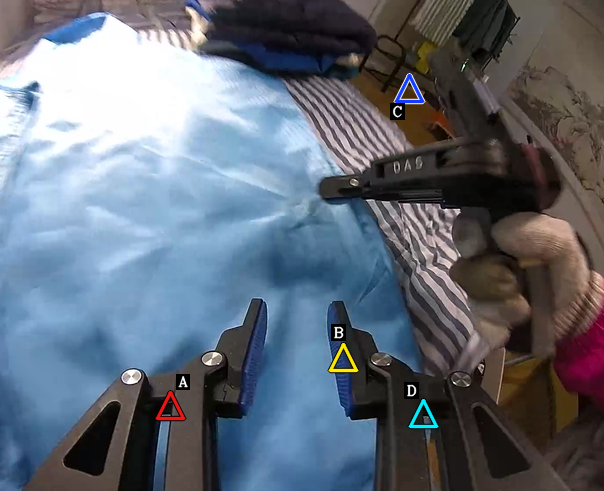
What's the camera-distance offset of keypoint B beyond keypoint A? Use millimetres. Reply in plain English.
Keypoint B is farther by 20 mm.
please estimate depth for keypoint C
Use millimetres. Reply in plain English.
I'd say 1676 mm.
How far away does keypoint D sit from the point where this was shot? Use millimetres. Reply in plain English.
It's about 65 mm away.
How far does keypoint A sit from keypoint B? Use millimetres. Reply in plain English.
59 mm
